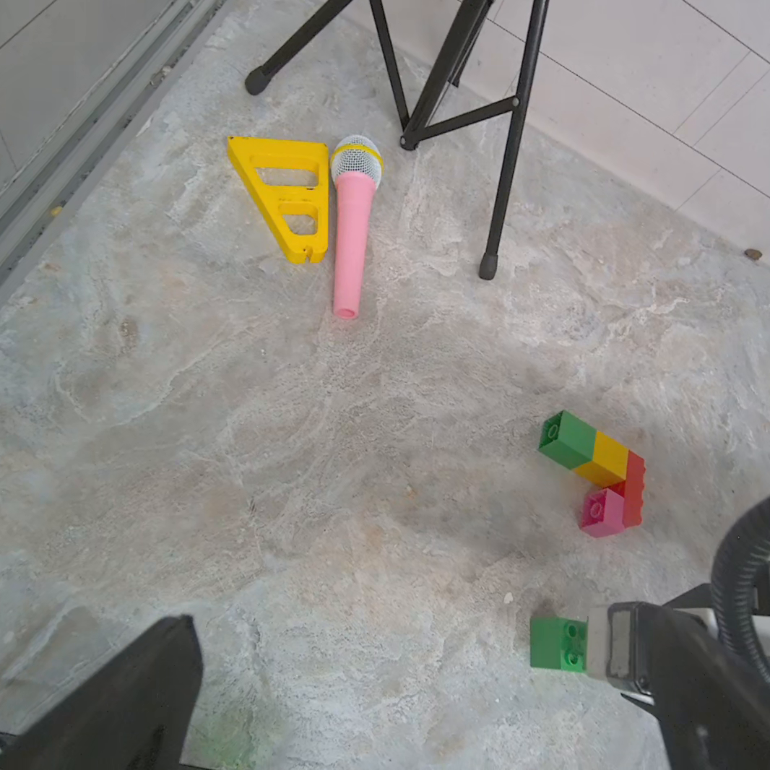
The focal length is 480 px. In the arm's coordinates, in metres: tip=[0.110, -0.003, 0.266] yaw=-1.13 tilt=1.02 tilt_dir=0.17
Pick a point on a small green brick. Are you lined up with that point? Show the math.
Small green brick: at (557, 636)
Where the gripper would land, going straight down: (259, 637)
Error right in the picture ~ 0.201 m
Error up in the picture ~ -0.001 m
Picture right, in the arm's axes = (cos(yaw), sin(yaw)) = (cos(-1.13), sin(-1.13)) = (0.427, -0.904)
Picture up, in the arm's axes = (-sin(yaw), cos(yaw)) = (0.904, 0.427)
Move = error right * picture right + error up * picture up = 0.201 * (0.427, -0.904) + (-0.001) * (0.904, 0.427) = (0.085, -0.182) m
Goal = tip + move = (0.110, -0.003) + (0.085, -0.182) = (0.195, -0.185) m
Distance to move = sqrt(0.085**2 + (-0.182)**2) = 0.201 m
Lined up (within 0.02 m)? 0.201 >= 0.02, so no
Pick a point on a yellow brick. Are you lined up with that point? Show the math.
Yellow brick: at (606, 470)
Where the gripper would land, going straight down: (259, 637)
Error right in the picture ~ 0.276 m
Error up in the picture ~ 0.122 m
Picture right, in the arm's axes = (cos(yaw), sin(yaw)) = (cos(-1.13), sin(-1.13)) = (0.427, -0.904)
Picture up, in the arm's axes = (-sin(yaw), cos(yaw)) = (0.904, 0.427)
Move = error right * picture right + error up * picture up = 0.276 * (0.427, -0.904) + 0.122 * (0.904, 0.427) = (0.228, -0.197) m
Goal = tip + move = (0.110, -0.003) + (0.228, -0.197) = (0.338, -0.200) m
Distance to move = sqrt(0.228**2 + (-0.197)**2) = 0.301 m
Lined up (within 0.02 m)? 0.301 >= 0.02, so no
